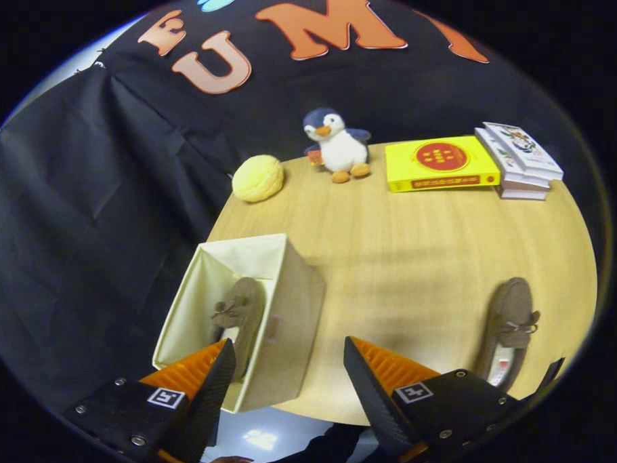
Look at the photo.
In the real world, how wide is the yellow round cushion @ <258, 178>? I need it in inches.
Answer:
About 5.9 inches
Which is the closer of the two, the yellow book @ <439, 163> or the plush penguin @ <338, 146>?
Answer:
The yellow book
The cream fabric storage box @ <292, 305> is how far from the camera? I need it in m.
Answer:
About 0.282 metres
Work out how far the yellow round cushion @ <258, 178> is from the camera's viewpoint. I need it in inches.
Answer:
About 23.0 inches
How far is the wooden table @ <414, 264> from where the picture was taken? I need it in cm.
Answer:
About 34.5 centimetres
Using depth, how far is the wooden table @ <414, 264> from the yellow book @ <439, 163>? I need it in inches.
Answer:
About 10.8 inches
